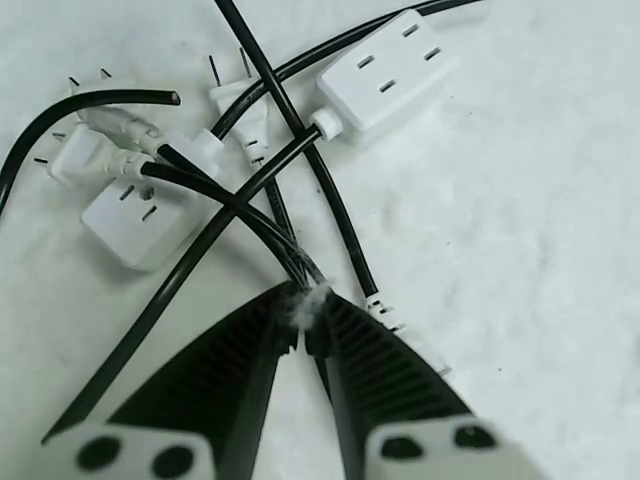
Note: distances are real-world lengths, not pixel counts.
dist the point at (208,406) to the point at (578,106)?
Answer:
Roughly 17.6 centimeters.
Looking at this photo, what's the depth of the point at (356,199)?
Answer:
Roughly 18.1 centimeters.
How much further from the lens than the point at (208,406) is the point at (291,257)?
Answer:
Roughly 7.7 centimeters.
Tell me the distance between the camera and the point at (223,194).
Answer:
Roughly 16.1 centimeters.
